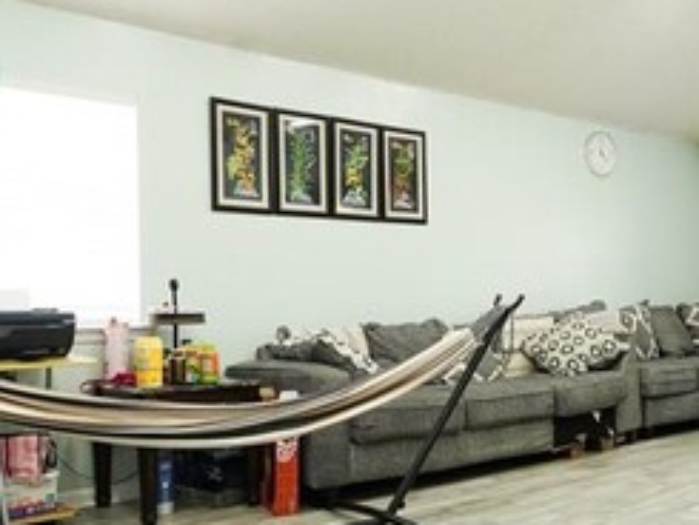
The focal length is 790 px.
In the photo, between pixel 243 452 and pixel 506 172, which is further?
pixel 506 172

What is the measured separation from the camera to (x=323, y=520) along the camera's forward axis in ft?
11.1

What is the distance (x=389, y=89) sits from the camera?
510 cm

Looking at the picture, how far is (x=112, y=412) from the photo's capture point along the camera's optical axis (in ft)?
8.03

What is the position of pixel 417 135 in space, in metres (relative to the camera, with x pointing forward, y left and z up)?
(5.17, -0.47, 0.81)

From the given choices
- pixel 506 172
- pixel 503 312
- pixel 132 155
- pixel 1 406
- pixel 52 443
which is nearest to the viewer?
pixel 1 406

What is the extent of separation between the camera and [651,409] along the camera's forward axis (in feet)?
15.3

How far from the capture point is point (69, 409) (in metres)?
2.41

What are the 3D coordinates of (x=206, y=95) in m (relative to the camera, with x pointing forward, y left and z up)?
(4.52, 0.69, 0.87)

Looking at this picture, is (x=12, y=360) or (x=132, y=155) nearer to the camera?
(x=12, y=360)

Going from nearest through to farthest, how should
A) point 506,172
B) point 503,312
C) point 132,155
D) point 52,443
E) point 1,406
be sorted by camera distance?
point 1,406
point 503,312
point 52,443
point 132,155
point 506,172

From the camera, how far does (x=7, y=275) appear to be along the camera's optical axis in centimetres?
408

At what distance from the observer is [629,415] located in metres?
4.56

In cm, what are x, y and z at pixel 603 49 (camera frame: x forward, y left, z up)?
(512, -170, 143)

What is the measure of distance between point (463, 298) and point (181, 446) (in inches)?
121

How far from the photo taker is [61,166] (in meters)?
4.22

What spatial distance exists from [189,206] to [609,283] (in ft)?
10.9

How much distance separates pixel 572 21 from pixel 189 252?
104 inches

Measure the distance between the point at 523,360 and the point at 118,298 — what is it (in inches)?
91.9

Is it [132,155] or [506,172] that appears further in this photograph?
[506,172]

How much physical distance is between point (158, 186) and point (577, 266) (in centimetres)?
311

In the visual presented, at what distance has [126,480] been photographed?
13.5 feet

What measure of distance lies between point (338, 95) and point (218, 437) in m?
2.85
